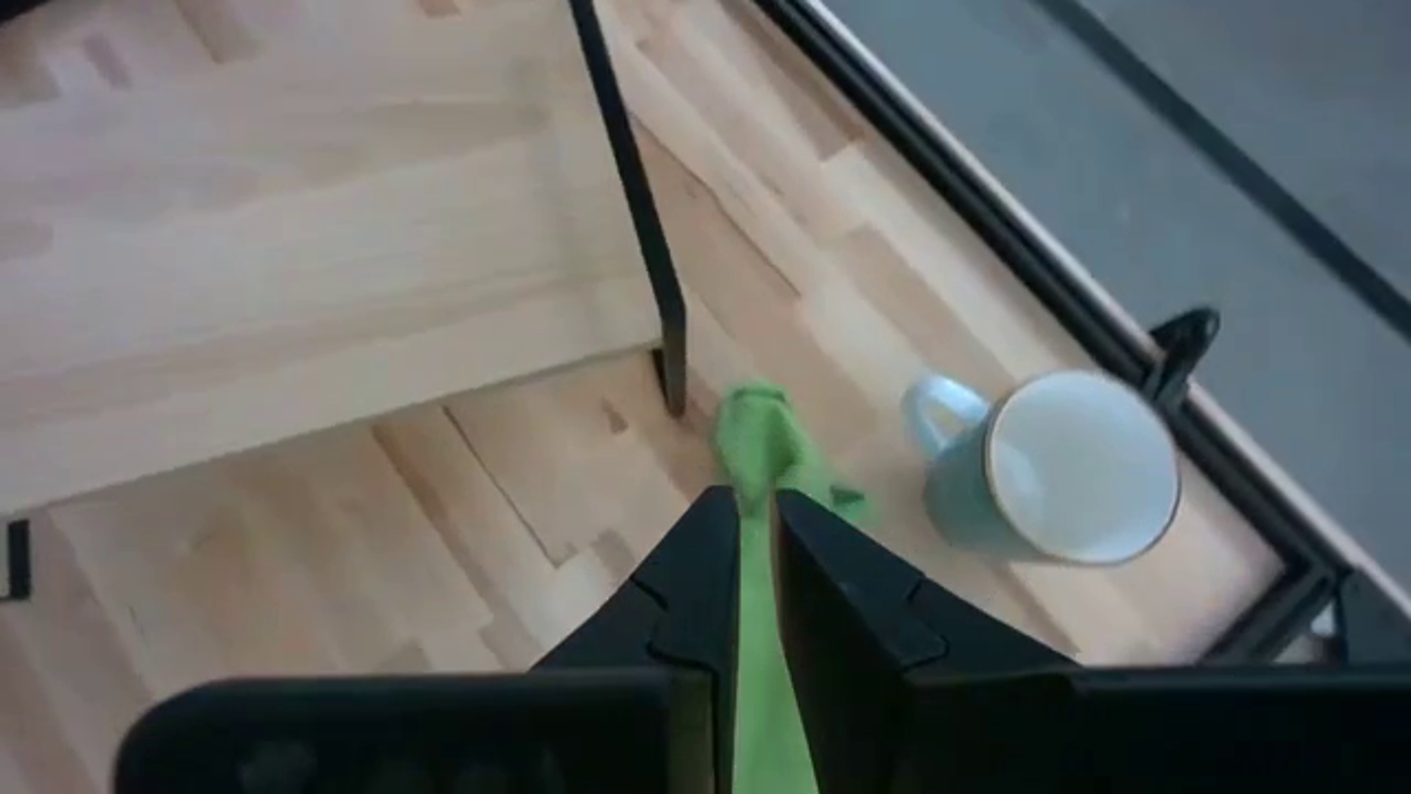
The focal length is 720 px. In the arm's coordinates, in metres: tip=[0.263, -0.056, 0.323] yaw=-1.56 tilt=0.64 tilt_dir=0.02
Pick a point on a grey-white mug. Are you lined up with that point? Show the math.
Grey-white mug: pixel (1076, 468)
Spot straight below the gripper: (723, 583)
Gap right in the image ~ 0.163 m
Gap up in the image ~ 0.048 m
Image right, in the arm's axes = (cos(yaw), sin(yaw)) = (cos(-1.56), sin(-1.56)) = (0.011, -1.000)
Image up, in the arm's axes = (-sin(yaw), cos(yaw)) = (1.000, 0.011)
Move = gap right * image right + gap up * image up = 0.163 * (0.011, -1.000) + 0.048 * (1.000, 0.011) = (0.050, -0.162) m
Target = tip + move = (0.263, -0.056) + (0.050, -0.162) = (0.313, -0.218) m
Length of the move = sqrt(0.050**2 + (-0.162)**2) = 0.170 m
Lined up (within 0.02 m)? 0.170 >= 0.02, so no
